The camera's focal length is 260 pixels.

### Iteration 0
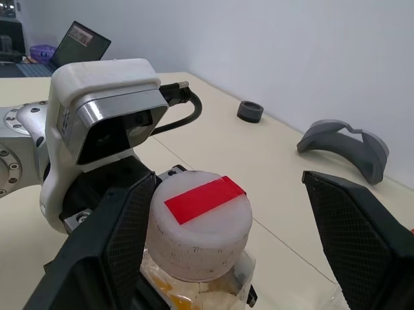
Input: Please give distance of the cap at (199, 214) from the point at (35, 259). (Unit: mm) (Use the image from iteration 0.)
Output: 222 millimetres
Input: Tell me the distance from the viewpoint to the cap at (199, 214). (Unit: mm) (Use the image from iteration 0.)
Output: 98 millimetres

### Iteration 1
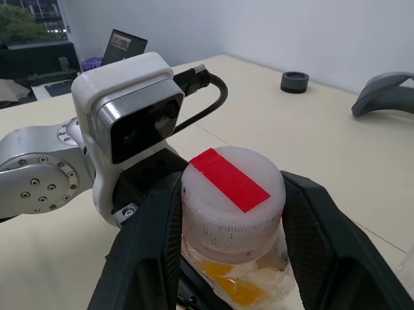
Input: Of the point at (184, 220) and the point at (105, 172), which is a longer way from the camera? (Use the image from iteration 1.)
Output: The point at (105, 172)
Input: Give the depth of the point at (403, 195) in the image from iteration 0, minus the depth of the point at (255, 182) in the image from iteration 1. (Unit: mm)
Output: 442 millimetres

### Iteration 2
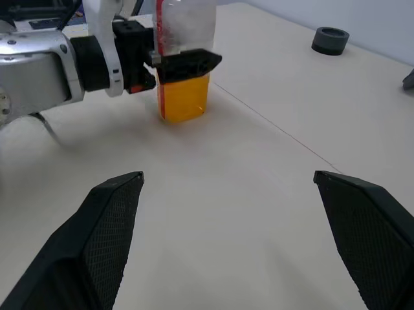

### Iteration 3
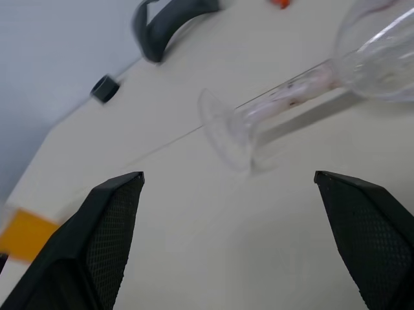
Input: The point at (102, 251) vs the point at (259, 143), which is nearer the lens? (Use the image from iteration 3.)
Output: The point at (102, 251)
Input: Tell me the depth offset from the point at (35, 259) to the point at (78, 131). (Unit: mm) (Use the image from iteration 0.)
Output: -131 millimetres
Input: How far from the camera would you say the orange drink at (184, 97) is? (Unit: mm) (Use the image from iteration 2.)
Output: 299 millimetres
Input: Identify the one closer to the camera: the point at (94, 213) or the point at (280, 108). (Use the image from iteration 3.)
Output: The point at (94, 213)
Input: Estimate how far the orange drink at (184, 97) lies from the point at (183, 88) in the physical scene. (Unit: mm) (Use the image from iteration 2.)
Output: 12 millimetres
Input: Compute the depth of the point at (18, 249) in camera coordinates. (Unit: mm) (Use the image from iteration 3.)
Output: 302 millimetres
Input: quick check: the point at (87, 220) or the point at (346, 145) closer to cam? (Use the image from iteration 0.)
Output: The point at (87, 220)
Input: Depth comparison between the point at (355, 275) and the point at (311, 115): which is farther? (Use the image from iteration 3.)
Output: The point at (311, 115)
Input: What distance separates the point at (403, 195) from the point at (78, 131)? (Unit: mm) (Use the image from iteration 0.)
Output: 635 millimetres
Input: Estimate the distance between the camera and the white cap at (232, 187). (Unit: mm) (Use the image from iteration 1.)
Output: 84 millimetres
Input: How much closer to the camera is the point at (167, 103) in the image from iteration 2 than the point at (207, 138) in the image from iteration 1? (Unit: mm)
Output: 161 millimetres
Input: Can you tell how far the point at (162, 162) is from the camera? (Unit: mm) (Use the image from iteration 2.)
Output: 260 millimetres
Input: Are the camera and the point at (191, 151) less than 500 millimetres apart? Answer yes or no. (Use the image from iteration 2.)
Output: Yes
